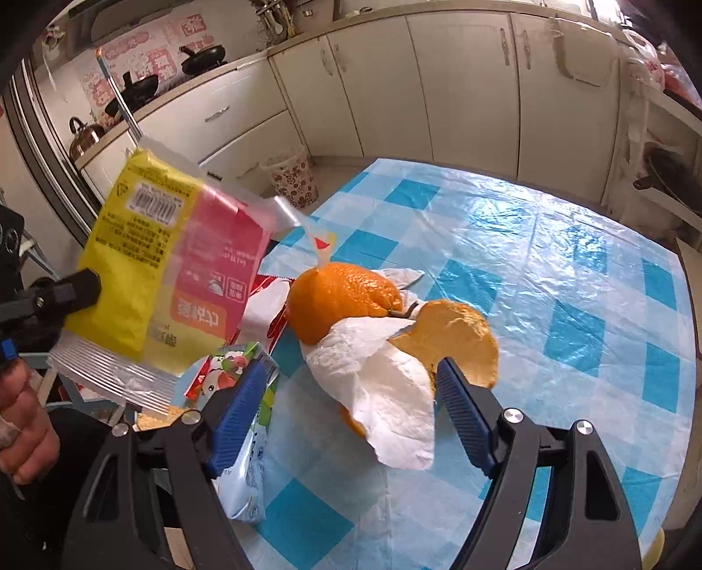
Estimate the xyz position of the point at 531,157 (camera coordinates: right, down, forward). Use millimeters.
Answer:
(657, -499, 729)

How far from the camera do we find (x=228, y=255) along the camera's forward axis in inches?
5.24

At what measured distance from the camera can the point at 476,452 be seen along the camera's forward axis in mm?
67

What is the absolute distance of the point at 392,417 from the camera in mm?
124

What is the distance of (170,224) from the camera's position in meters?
0.11

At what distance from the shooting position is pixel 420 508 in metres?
0.12

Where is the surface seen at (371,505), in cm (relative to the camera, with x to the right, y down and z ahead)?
(1.3, 13.5, 13.3)

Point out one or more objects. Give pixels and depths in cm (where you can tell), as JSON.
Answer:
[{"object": "larger domed orange peel", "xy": [338, 298], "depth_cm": 19.8}, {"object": "crumpled white tissue", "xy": [386, 386], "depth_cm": 13.4}, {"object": "yellow-and-pink snack wrapper", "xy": [162, 263], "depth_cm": 10.9}, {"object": "small juice carton", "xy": [237, 368]}, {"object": "blue-checked plastic tablecloth", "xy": [571, 272], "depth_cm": 19.2}]

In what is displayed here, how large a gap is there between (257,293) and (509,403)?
0.765 ft

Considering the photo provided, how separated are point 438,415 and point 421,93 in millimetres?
1080

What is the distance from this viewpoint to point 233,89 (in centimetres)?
88.9

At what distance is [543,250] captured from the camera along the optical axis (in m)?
0.22

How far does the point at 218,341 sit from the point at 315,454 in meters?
0.10

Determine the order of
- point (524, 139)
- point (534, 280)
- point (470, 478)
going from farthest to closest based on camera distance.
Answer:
point (524, 139) → point (534, 280) → point (470, 478)

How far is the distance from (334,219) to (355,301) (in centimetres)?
16.2

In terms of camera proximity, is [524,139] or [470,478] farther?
[524,139]

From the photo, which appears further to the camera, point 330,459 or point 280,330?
point 280,330

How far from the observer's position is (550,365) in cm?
15.6
